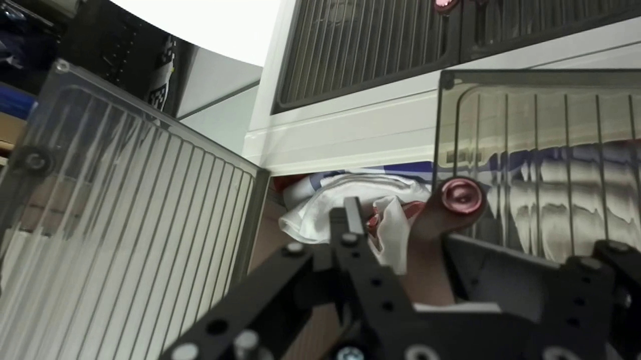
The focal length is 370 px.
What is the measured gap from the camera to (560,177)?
239 mm

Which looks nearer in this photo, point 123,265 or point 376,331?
point 376,331

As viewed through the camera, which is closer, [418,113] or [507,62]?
[507,62]

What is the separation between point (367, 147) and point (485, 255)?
153mm

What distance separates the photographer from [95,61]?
62.09 inches

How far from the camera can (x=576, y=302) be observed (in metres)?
0.093

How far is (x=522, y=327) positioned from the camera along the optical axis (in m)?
0.089

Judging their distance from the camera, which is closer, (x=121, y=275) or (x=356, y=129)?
(x=121, y=275)

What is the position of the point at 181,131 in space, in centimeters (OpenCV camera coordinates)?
(-11.2, -3.9, 29.5)

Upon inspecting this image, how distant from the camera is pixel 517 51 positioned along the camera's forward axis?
0.767ft

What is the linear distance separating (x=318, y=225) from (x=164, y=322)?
152mm

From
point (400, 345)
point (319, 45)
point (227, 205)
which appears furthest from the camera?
point (319, 45)

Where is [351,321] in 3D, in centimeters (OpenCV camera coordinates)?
(0.7, 3.2, 8.4)

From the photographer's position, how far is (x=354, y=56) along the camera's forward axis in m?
0.334

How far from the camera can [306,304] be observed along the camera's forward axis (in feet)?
0.326

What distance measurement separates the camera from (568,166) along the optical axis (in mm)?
237

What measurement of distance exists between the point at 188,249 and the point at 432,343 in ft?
0.857

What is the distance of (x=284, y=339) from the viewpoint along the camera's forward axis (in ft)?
0.372

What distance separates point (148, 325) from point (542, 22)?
34.1cm

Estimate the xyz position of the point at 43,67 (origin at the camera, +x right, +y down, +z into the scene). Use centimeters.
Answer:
(-133.6, -54.5, 177.7)

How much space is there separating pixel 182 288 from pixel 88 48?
1696mm

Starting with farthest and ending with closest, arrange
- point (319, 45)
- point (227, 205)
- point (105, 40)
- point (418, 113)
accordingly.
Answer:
point (105, 40), point (319, 45), point (227, 205), point (418, 113)

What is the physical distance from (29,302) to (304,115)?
9.45 inches
